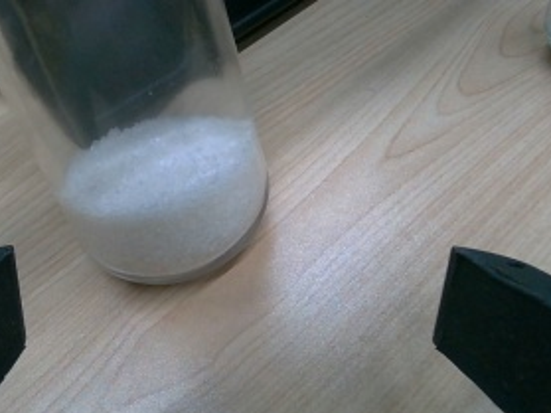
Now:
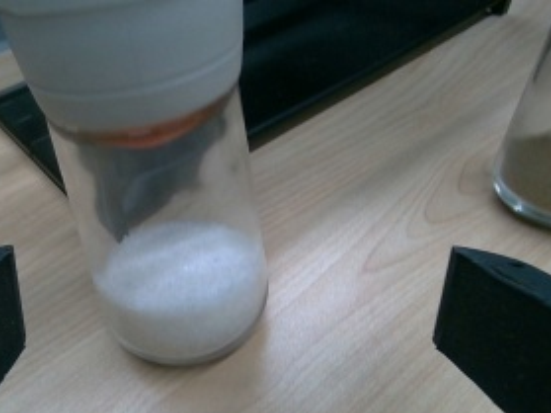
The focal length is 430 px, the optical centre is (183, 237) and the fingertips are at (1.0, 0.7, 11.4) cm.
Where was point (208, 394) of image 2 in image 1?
[206, 314]
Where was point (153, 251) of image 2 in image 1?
[123, 151]
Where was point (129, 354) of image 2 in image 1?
[113, 279]
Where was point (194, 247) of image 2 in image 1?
[172, 140]
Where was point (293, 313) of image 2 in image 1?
[303, 214]
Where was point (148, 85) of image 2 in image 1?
out of view
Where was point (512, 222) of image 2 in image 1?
out of view
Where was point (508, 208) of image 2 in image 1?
out of view
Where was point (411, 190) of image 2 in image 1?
[440, 62]
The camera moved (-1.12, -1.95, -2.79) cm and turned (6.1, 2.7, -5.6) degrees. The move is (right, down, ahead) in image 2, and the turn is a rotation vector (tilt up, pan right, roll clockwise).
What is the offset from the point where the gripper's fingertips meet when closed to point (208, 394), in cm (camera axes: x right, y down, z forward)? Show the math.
In image 1: (206, 314)
Lens distortion: small
Without the rotation = (206, 314) rotated by (-6.1, -2.7, 5.6) degrees = (176, 363)
Disparity in x = 176 − 208 = -32 px
Pixels from centre = 176 − 183 = -7 px
Depth = (focal length × move right − pixels from centre × move ahead) ÷ disparity = (430 × (-1.12) − (-7) × (-2.79)) ÷ (-32) = (-481.6 − 19.53) ÷ (-32) = -501.13 ÷ (-32) = 15.7 cm
Right of the camera = (x − centre x) × depth ÷ focal length = (208 − 183) × 15.7 ÷ 430 = 0.9 cm
Down from the camera = (y − centre y) × depth ÷ focal length = (394 − 237) × 15.7 ÷ 430 = 5.7 cm
Offset = (right, down, depth) − fingertips = (0.9, 5.7, 15.7) − (1.0, 0.7, 11.4) = (-0.1, 5.0, 4.3) cm
Would the fingertips close on that exact spot? no
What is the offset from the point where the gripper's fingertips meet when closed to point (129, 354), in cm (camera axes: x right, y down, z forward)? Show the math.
In image 1: (113, 279)
Lens distortion: small
Without the rotation = (113, 279) rotated by (-6.1, -2.7, 5.6) degrees = (85, 318)
Disparity in x = 85 − 129 = -44 px
Pixels from centre = 85 − 183 = -98 px
Depth = (focal length × move right − pixels from centre × move ahead) ÷ disparity = (430 × (-1.12) − (-98) × (-2.79)) ÷ (-44) = (-481.6 − 273.42) ÷ (-44) = -755.02 ÷ (-44) = 17.2 cm
Right of the camera = (x − centre x) × depth ÷ focal length = (129 − 183) × 17.2 ÷ 430 = -2.2 cm
Down from the camera = (y − centre y) × depth ÷ focal length = (354 − 237) × 17.2 ÷ 430 = 4.7 cm
Offset = (right, down, depth) − fingertips = (-2.2, 4.7, 17.2) − (1.0, 0.7, 11.4) = (-3.2, 4.0, 5.8) cm
Would the fingertips close on that exact spot? no
